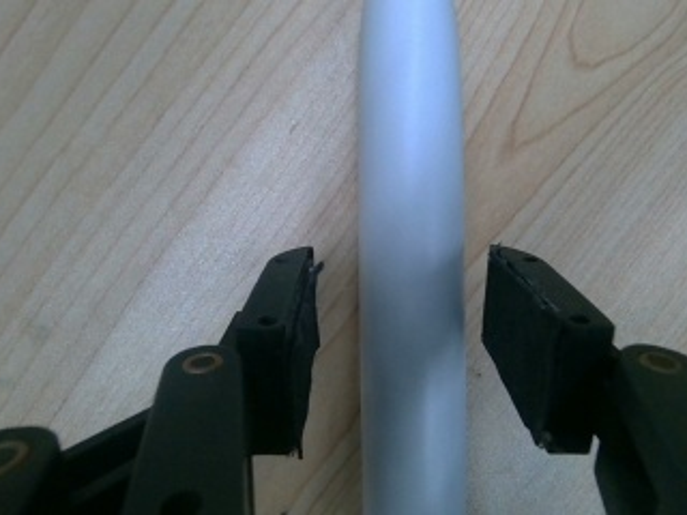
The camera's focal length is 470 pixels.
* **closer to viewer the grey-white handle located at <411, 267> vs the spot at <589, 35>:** The grey-white handle located at <411, 267>
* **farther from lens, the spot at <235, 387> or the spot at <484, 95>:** The spot at <484, 95>
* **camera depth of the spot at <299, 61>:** 12.0 cm
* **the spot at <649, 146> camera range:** 12.1 cm
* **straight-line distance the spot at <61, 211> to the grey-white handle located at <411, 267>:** 9.2 cm
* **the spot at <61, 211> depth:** 12.2 cm
